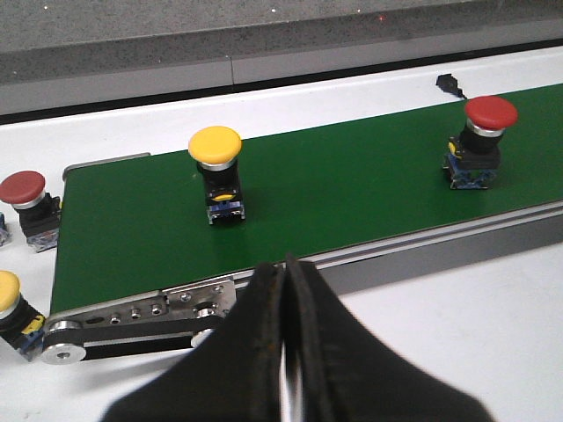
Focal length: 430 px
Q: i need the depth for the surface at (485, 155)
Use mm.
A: 349mm
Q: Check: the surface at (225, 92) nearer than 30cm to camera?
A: No
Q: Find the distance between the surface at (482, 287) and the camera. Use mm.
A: 388mm
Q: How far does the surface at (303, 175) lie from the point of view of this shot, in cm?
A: 39.1cm
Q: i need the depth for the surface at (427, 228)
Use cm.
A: 34.8cm
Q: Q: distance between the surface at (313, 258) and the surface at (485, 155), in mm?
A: 161mm
